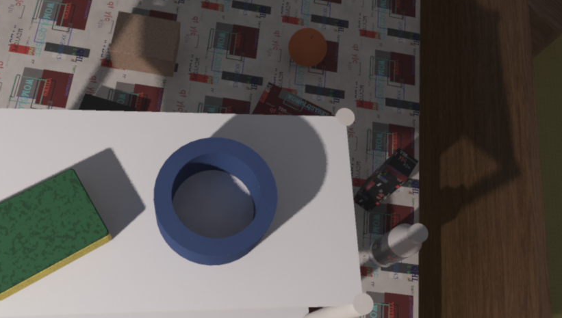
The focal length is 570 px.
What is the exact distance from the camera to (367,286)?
3.349 feet

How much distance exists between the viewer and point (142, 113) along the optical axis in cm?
55.3

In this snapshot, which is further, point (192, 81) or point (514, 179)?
point (192, 81)

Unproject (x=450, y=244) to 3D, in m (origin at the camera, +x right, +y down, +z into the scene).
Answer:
(0.337, 0.170, 1.137)

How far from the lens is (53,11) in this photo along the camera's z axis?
109.8 centimetres

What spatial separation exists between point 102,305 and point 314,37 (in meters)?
0.737

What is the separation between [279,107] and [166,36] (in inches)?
9.62

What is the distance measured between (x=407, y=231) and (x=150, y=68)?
1.811 ft

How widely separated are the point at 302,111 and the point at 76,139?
0.605 meters

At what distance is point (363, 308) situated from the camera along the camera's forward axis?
1.726ft

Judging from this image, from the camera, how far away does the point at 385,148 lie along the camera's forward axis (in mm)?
1120

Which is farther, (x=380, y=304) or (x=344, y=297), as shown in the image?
(x=380, y=304)

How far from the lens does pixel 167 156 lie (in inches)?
21.38

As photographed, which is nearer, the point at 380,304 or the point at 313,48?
the point at 380,304

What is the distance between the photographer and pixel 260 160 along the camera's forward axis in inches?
19.93

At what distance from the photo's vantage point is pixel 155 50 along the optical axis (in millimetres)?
1037

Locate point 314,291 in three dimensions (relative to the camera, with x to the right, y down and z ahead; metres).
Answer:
(0.031, 0.121, 0.523)

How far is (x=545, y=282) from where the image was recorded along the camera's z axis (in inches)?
33.09

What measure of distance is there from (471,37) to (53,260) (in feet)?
3.196

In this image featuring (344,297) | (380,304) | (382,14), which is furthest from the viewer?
(382,14)

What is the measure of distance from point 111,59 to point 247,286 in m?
0.676

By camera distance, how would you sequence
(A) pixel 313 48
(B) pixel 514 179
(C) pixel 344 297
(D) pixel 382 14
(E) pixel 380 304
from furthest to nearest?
(D) pixel 382 14, (A) pixel 313 48, (E) pixel 380 304, (B) pixel 514 179, (C) pixel 344 297

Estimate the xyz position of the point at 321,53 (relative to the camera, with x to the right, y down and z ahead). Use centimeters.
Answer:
(7.8, -20.4, 110.3)
